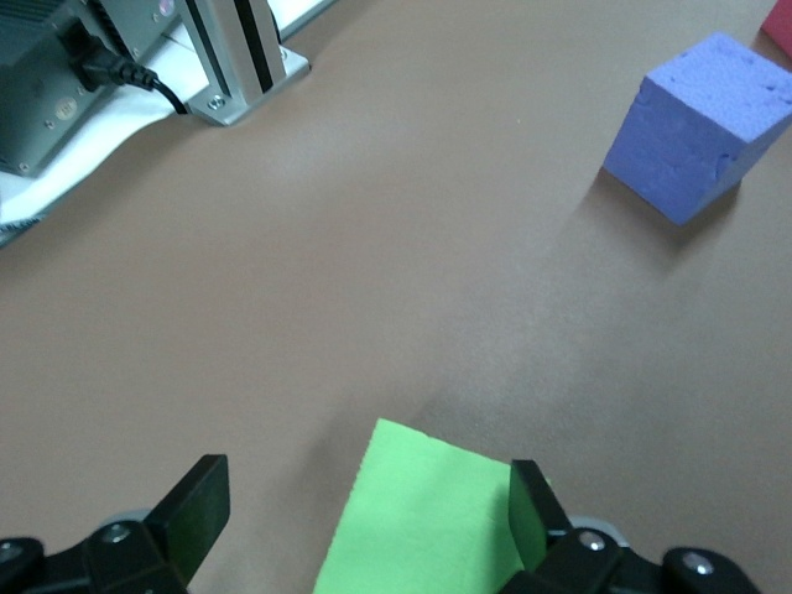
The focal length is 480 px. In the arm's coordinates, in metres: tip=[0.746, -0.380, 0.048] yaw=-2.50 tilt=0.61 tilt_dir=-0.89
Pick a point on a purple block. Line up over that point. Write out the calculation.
Purple block: at (708, 111)
Where the gripper would land: (369, 483)
Gap right in the picture ≈ 0.161 m
Gap up in the picture ≈ 0.162 m
Picture right, in the arm's axes = (cos(yaw), sin(yaw)) = (cos(-2.50), sin(-2.50)) = (-0.801, -0.598)
Picture up, in the arm's axes = (-sin(yaw), cos(yaw)) = (0.598, -0.801)
Move = gap right × picture right + gap up × picture up = 0.161 × (-0.801, -0.598) + 0.162 × (0.598, -0.801) = (-0.032, -0.226) m
Target = tip + move = (0.746, -0.380) + (-0.032, -0.226) = (0.714, -0.606) m
Length of the move = √((-0.032)² + (-0.226)²) = 0.228 m
Lined up before moving (within 0.02 m)? 0.228 ≥ 0.02, so no
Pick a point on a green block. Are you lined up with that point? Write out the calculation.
Green block: at (422, 529)
Where the gripper would land: (369, 483)
Gap right in the picture ≈ 0.018 m
Gap up in the picture ≈ -0.016 m
Picture right, in the arm's axes = (cos(yaw), sin(yaw)) = (cos(-2.50), sin(-2.50)) = (-0.801, -0.598)
Picture up, in the arm's axes = (-sin(yaw), cos(yaw)) = (0.598, -0.801)
Move = gap right × picture right + gap up × picture up = 0.018 × (-0.801, -0.598) + (-0.016) × (0.598, -0.801) = (-0.024, 0.002) m
Target = tip + move = (0.746, -0.380) + (-0.024, 0.002) = (0.722, -0.378) m
Length of the move = √((-0.024)² + 0.002²) = 0.024 m
Lined up (within 0.02 m)? 0.024 ≥ 0.02, so no
